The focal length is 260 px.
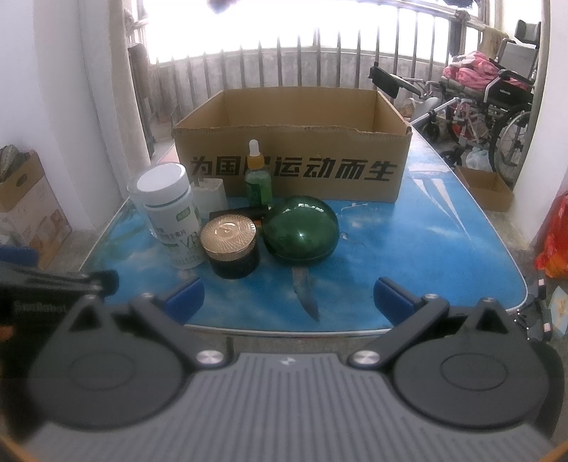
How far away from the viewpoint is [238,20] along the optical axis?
5.329 feet

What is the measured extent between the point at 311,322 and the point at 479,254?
0.23 metres

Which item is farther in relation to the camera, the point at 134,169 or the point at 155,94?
the point at 155,94

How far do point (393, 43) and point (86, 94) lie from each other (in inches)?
80.60

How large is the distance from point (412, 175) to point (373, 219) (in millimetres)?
153

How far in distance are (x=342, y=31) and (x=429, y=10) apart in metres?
0.74

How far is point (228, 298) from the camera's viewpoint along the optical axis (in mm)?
258

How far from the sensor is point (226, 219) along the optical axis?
28.1 cm

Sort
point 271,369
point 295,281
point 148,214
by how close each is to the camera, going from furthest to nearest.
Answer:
1. point 295,281
2. point 148,214
3. point 271,369

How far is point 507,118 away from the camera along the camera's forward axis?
100.4cm

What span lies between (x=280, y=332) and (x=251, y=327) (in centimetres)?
2.8

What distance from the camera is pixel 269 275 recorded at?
0.28m

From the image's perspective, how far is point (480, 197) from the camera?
3.540 ft

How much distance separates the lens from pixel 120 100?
36.86 inches

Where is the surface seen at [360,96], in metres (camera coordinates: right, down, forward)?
(0.139, -0.239, 0.470)

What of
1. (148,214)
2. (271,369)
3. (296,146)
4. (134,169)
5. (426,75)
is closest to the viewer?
(271,369)

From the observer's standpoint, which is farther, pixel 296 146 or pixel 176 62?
pixel 176 62

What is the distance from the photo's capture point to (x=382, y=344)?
62 millimetres

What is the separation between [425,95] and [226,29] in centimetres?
157.1

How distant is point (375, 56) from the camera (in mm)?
1706

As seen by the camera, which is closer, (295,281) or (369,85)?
(295,281)

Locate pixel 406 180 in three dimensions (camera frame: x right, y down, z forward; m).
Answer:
(0.196, -0.064, 0.414)

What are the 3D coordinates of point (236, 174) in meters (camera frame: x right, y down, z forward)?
(-0.074, -0.061, 0.360)
